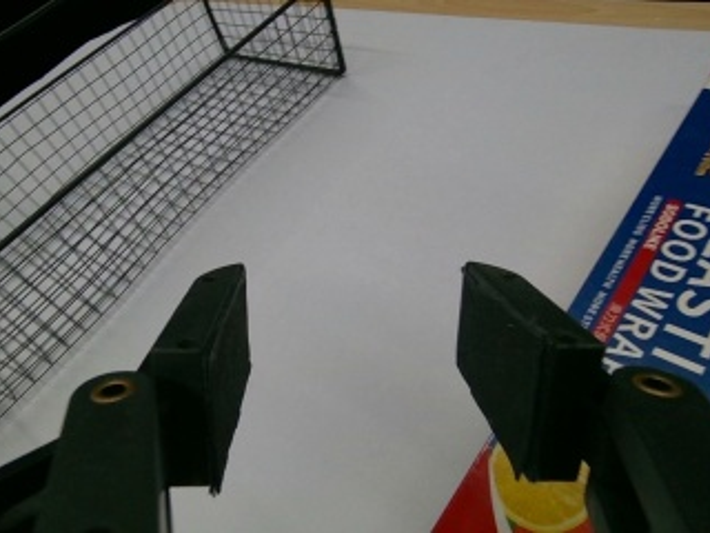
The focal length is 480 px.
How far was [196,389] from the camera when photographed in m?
0.068

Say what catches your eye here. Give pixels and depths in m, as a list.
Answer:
- box (697,276): 0.177 m

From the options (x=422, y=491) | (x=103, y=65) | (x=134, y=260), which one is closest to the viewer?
(x=422, y=491)

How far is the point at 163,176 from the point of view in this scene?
36.5cm

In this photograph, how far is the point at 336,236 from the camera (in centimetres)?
29.6

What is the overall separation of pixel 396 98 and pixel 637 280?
24.1cm

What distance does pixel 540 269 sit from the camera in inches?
10.13

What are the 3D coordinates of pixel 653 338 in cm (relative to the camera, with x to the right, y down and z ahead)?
(9.7, 2.4, 16.6)

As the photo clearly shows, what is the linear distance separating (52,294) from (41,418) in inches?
3.61

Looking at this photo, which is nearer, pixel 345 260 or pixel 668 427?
pixel 668 427

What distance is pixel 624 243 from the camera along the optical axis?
19.1 cm

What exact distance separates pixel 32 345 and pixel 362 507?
0.227m

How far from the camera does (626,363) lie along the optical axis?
0.163 m

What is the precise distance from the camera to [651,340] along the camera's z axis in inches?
6.52

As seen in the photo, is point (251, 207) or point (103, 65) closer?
point (251, 207)

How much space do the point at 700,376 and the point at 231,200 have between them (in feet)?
0.895

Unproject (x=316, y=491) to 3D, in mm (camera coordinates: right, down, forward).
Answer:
(-17, 98, 209)

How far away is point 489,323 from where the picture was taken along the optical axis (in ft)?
0.296
